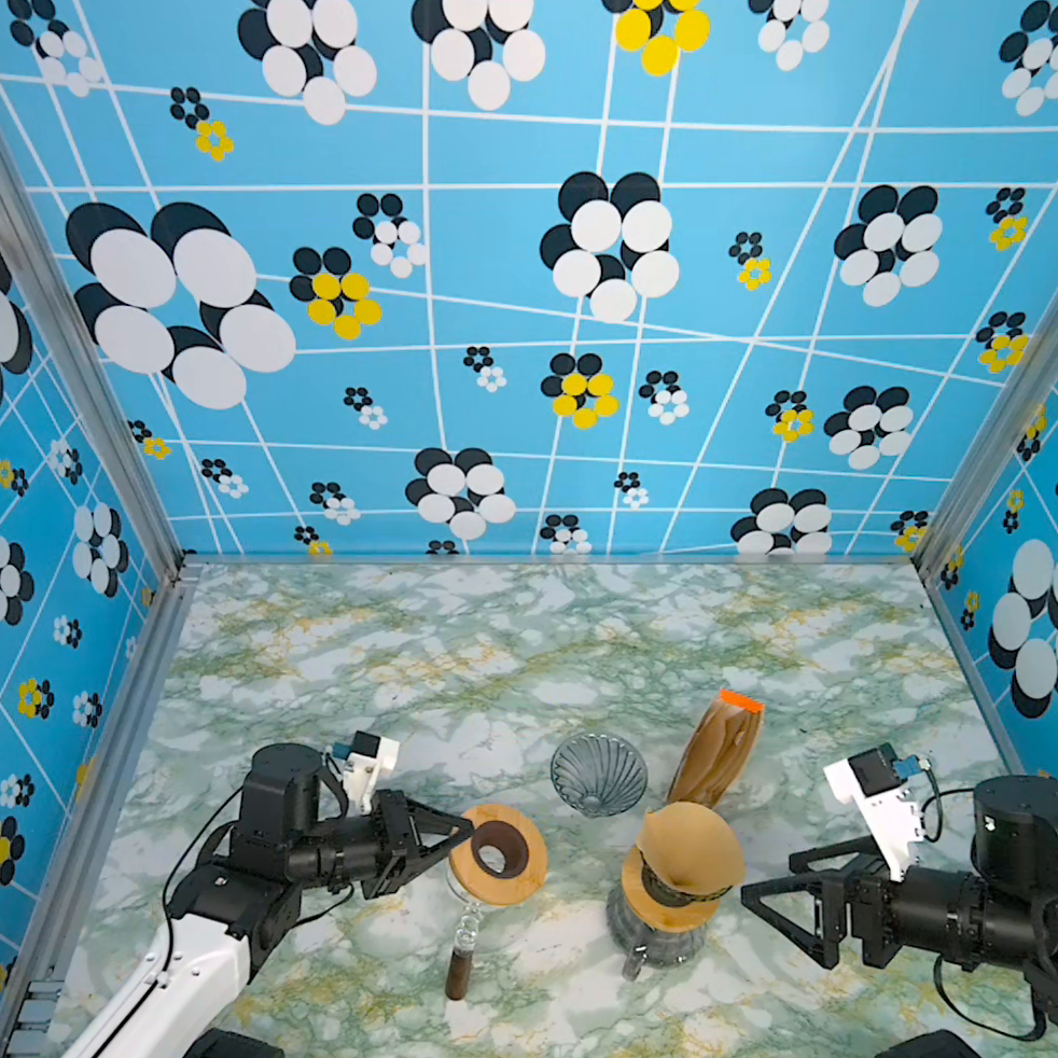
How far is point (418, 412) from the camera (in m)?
1.073
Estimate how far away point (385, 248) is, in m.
0.911
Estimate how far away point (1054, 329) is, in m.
0.946
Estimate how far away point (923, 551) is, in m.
1.235
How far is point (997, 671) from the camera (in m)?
1.102
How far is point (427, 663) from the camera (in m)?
1.105
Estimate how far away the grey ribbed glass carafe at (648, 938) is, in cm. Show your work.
Edges: (605, 919), (691, 957)
Actual size: about 9.4 cm
Size in pixels = sqrt((691 - 605)^2 + (957 - 919)^2) = 94 px
Focal length: about 790 px
Depth = focal length * actual size / size in pixels = 790 * 9.4 / 94 = 79.0 cm
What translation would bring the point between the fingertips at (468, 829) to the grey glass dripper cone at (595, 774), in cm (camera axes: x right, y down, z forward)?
14.5, -2.0, 18.3
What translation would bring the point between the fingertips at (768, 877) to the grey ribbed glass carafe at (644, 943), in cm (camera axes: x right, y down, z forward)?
-7.5, 11.0, 14.4
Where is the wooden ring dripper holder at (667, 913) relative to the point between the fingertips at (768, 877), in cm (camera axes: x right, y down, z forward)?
-5.4, 7.7, 13.5
